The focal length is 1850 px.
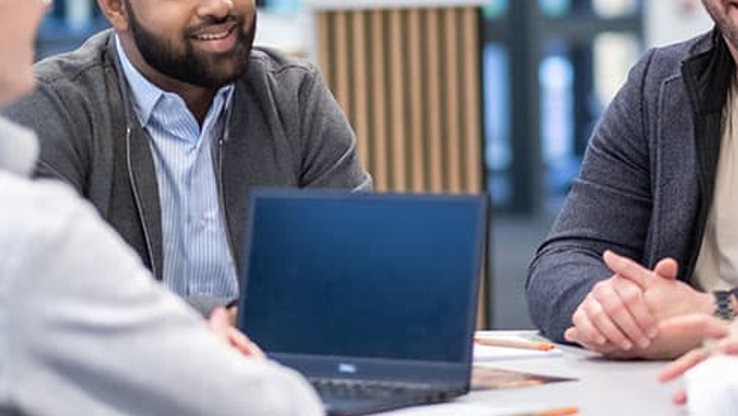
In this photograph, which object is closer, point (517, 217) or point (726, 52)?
point (726, 52)

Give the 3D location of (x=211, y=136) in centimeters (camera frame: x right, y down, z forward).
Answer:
(-24, -11, 288)

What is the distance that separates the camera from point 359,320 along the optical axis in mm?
2136

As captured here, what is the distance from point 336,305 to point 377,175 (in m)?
3.65

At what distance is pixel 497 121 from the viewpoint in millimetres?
11577

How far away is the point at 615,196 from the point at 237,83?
2.06ft

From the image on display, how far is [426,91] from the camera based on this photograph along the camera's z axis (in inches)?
224

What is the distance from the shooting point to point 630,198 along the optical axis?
2893mm

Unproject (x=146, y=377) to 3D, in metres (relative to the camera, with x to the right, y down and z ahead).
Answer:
(-0.19, 0.15, 1.63)

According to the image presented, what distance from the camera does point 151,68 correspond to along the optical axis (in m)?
2.89

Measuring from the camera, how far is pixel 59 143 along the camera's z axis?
9.19 ft

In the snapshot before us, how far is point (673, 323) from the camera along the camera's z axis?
7.71ft

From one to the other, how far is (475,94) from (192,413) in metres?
4.09

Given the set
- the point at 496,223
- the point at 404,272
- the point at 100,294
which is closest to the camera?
the point at 100,294

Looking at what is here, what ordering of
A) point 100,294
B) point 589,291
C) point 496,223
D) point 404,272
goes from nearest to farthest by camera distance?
point 100,294 → point 404,272 → point 589,291 → point 496,223

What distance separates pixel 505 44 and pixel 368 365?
9.54 metres

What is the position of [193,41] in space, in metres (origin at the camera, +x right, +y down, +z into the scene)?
(-0.27, -0.25, 2.84)

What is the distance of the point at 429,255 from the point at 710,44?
0.99 m

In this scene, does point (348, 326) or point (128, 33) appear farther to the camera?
point (128, 33)

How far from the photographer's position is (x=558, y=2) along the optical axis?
11554 millimetres

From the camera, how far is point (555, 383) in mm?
2228

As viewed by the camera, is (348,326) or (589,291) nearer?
(348,326)

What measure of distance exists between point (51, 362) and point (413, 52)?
412 centimetres
